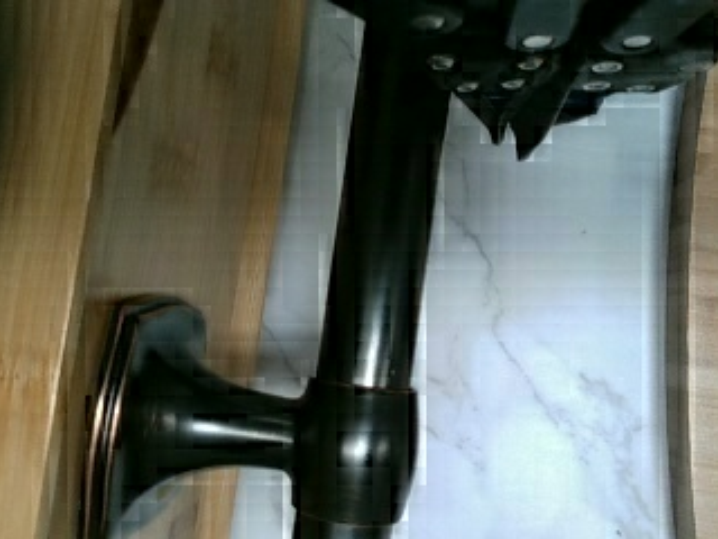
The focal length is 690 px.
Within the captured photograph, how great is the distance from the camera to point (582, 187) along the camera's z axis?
223 mm

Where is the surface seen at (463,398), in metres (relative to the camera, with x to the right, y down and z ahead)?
(0.034, 0.042, 0.223)

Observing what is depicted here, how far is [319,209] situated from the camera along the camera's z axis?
231mm

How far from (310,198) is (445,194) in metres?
0.045

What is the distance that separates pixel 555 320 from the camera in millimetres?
221

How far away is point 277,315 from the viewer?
0.756ft

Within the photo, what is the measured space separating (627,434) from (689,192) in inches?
3.06

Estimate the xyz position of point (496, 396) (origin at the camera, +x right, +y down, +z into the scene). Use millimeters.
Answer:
(44, 41, 222)

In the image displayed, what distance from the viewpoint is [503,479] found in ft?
0.722

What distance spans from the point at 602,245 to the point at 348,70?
101 mm

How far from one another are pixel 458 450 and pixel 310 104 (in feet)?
0.406

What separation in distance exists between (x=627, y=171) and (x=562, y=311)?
50 millimetres

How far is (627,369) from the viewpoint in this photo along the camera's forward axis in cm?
21.7

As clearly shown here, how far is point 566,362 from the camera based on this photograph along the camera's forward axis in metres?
0.220

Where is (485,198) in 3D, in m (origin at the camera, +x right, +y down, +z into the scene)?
(0.042, -0.023, 0.226)

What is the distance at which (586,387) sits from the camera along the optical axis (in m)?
0.219

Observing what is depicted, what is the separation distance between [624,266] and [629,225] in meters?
0.013

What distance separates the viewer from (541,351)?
0.221m
